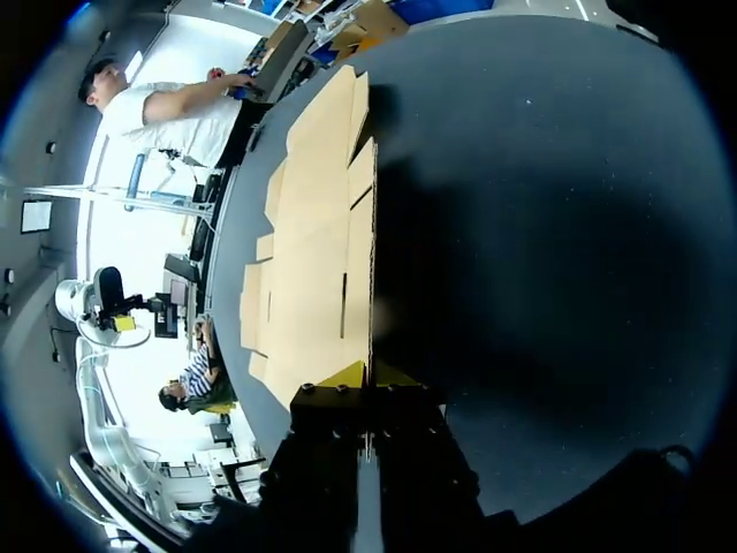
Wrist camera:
* **depth to the spot at pixel (x=214, y=338):** 164.0 centimeters
* **3D distance between the box located at (x=312, y=254) and the spot at pixel (x=469, y=203):** 14.4 centimeters
* **depth order the spot at pixel (x=559, y=384) vs the spot at pixel (x=286, y=339) - farther:** the spot at pixel (x=286, y=339)
